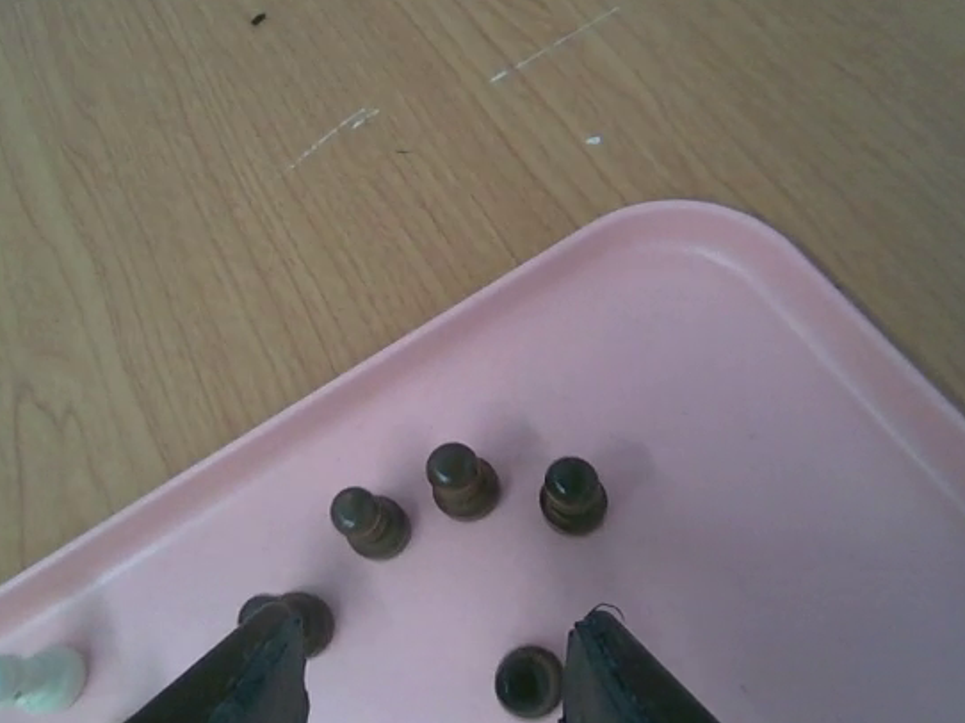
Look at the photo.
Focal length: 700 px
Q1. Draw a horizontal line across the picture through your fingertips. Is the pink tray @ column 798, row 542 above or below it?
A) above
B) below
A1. A

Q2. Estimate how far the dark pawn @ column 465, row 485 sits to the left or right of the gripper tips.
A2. right 0.5 centimeters

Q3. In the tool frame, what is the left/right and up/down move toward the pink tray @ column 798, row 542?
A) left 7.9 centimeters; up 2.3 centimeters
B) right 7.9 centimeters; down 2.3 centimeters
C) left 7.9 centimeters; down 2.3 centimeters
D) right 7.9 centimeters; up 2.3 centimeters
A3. B

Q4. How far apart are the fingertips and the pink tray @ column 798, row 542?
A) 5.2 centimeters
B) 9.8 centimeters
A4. B

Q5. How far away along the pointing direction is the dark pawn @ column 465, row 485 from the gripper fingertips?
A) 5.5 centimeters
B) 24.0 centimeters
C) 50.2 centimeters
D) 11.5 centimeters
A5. A

